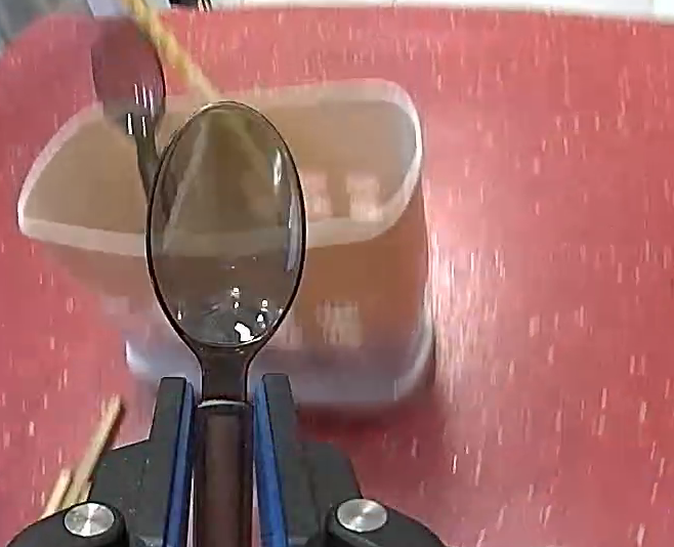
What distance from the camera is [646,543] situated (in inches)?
9.26

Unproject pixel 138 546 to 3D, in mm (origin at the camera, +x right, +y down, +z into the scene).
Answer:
(-24, 36, 73)

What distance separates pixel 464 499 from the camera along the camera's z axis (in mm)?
267

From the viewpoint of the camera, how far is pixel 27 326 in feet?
1.212

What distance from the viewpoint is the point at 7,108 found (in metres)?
0.558

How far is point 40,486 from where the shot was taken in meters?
0.297

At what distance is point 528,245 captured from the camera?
34.7 centimetres

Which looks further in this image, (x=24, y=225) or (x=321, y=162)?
(x=321, y=162)

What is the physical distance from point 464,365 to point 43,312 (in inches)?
10.29

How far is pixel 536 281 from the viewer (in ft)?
1.091

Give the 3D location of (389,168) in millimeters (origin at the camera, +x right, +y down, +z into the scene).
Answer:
(22, -42, 254)

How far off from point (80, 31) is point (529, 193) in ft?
1.765

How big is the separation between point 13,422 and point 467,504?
0.252m

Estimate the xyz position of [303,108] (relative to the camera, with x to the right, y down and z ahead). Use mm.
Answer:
(-13, -67, 250)

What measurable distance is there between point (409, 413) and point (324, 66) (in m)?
0.311

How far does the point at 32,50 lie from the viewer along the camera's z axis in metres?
0.638

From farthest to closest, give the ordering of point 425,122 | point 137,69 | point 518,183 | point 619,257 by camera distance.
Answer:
point 425,122
point 518,183
point 619,257
point 137,69

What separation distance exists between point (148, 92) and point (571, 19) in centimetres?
39.3

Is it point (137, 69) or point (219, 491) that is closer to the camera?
point (219, 491)

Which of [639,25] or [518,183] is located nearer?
[518,183]

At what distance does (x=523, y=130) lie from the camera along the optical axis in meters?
0.406

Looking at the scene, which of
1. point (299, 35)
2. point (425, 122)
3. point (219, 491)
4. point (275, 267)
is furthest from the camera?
point (299, 35)

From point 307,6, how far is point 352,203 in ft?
1.191
